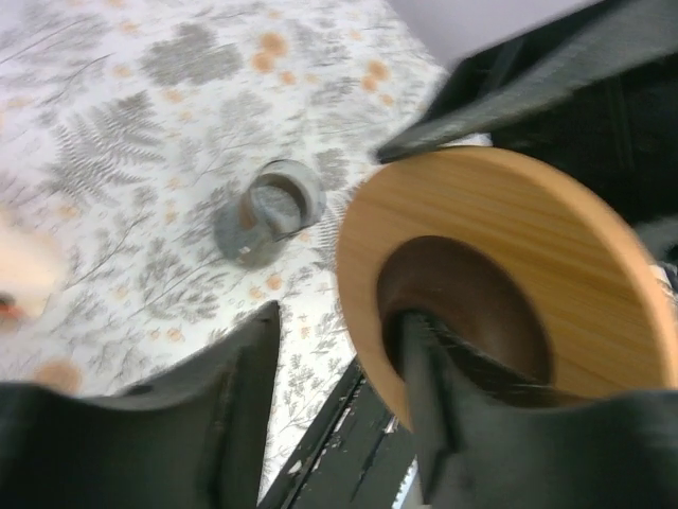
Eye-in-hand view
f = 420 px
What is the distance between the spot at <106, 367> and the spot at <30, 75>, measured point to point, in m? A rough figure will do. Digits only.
0.31
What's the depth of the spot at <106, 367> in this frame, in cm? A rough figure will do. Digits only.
39
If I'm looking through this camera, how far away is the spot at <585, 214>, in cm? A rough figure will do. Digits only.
10
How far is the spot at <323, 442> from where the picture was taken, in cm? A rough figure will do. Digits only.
48
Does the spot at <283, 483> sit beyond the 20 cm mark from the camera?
Yep.
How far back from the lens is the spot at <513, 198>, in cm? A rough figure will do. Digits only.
11
